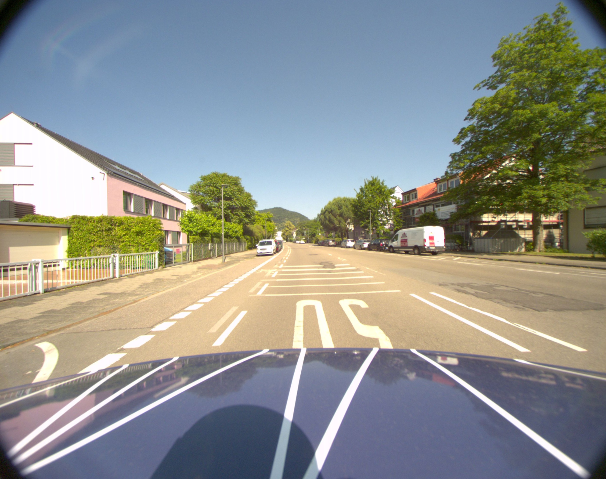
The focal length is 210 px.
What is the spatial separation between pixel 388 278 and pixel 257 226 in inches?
1355

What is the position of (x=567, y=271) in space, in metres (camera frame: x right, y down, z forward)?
(11.89, 1.33, 9.62)

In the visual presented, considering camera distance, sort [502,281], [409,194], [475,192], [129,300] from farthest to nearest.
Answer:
[409,194] > [475,192] > [502,281] > [129,300]

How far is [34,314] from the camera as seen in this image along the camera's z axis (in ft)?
17.2

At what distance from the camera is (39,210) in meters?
15.0

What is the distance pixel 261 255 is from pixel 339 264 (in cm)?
1125

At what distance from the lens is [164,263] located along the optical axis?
40.7ft

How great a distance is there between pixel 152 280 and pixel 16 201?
15.3 metres

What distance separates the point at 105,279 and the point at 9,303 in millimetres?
2888

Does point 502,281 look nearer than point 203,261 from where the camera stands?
Yes

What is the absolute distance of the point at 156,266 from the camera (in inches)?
454

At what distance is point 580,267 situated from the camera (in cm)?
1032

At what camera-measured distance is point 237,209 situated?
29084 mm

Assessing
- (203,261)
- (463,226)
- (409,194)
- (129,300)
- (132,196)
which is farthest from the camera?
(409,194)

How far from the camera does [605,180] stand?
15.2 meters

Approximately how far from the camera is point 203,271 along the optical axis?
12358mm

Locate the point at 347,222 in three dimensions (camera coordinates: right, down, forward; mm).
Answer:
(9373, -4188, 46208)

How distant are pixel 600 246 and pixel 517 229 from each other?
17797mm

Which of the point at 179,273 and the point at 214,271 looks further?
the point at 214,271

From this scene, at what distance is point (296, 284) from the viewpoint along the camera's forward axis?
26.4 feet

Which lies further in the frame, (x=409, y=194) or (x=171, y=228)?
(x=409, y=194)

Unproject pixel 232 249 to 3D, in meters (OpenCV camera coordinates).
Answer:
(-8.35, 0.85, 24.66)

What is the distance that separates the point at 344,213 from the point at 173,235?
31.2m
